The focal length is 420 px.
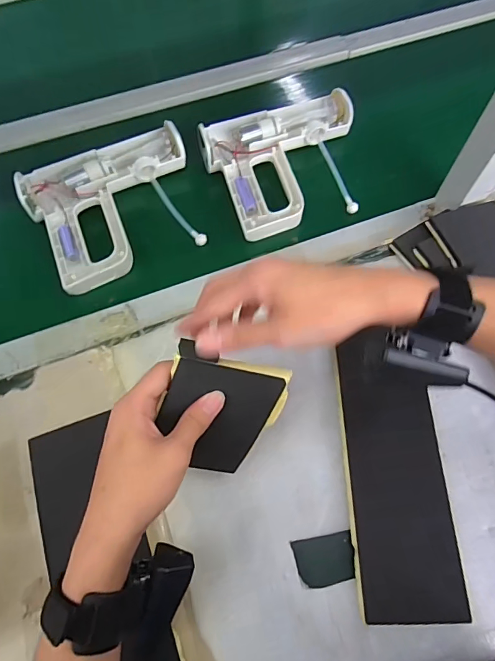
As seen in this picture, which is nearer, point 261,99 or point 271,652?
point 271,652

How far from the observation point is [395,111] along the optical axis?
2.036ft

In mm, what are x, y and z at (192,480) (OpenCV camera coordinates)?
(-55, 150, 422)

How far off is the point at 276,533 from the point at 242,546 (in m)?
0.035

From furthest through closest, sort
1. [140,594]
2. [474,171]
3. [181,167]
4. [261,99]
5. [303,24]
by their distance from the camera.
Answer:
[303,24] > [261,99] > [181,167] > [474,171] > [140,594]

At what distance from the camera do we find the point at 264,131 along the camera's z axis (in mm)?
585

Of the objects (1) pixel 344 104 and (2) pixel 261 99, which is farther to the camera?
(2) pixel 261 99

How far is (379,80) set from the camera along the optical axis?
62.8cm

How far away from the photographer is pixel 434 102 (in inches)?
22.91

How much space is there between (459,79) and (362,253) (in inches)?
10.44

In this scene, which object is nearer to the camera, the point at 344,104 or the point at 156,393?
the point at 156,393

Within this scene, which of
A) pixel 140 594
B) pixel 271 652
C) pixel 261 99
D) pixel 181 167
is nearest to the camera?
pixel 140 594

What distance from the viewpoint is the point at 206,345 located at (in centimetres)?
30.4

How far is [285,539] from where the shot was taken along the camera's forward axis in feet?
1.325

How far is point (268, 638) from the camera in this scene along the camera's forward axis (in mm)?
375

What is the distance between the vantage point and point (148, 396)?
0.318m

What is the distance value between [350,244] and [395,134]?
0.688 ft

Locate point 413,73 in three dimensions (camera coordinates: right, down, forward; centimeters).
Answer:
(23.3, -36.1, 59.4)

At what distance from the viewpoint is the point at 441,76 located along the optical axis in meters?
0.569

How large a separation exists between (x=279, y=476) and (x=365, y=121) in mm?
540

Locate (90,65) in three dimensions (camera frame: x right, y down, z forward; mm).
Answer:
(-430, -725, 1161)

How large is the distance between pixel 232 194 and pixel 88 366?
27.9cm

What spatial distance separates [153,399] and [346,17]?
51.41 inches
